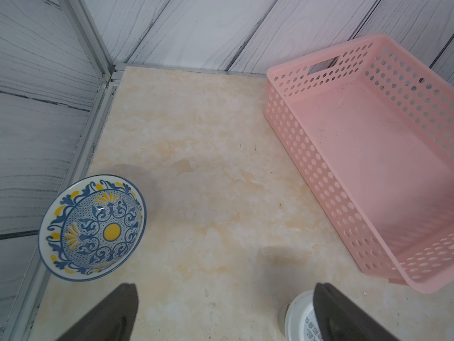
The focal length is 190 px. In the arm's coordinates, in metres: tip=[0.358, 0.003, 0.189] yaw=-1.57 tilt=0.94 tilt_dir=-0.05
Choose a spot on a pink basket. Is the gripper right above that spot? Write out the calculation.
Pink basket: at (384, 148)
Spot straight below the gripper: (210, 285)
Offset right in the image ≈ 0.317 m
Offset up in the image ≈ 0.210 m
Image right, in the arm's axes = (cos(yaw), sin(yaw)) = (cos(-1.57), sin(-1.57)) = (0.001, -1.000)
Image up, in the arm's axes = (-sin(yaw), cos(yaw)) = (1.000, 0.001)
Move = offset right × image right + offset up × image up = 0.317 × (0.001, -1.000) + 0.210 × (1.000, 0.001) = (0.210, -0.317) m
Target = tip + move = (0.358, 0.003) + (0.210, -0.317) = (0.568, -0.314) m
Length of the move = √(0.210² + (-0.317)²) = 0.380 m
Lined up (within 0.02 m)? 0.380 ≥ 0.02, so no
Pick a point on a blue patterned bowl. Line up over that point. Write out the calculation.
Blue patterned bowl: at (92, 225)
Spot straight below the gripper: (210, 285)
Offset right in the image ≈ -0.165 m
Offset up in the image ≈ 0.068 m
Image right, in the arm's axes = (cos(yaw), sin(yaw)) = (cos(-1.57), sin(-1.57)) = (0.001, -1.000)
Image up, in the arm's axes = (-sin(yaw), cos(yaw)) = (1.000, 0.001)
Move = offset right × image right + offset up × image up = -0.165 × (0.001, -1.000) + 0.068 × (1.000, 0.001) = (0.068, 0.165) m
Target = tip + move = (0.358, 0.003) + (0.068, 0.165) = (0.426, 0.168) m
Length of the move = √(0.068² + 0.165²) = 0.178 m
Already lined up (within 0.02 m)? 0.178 ≥ 0.02, so no
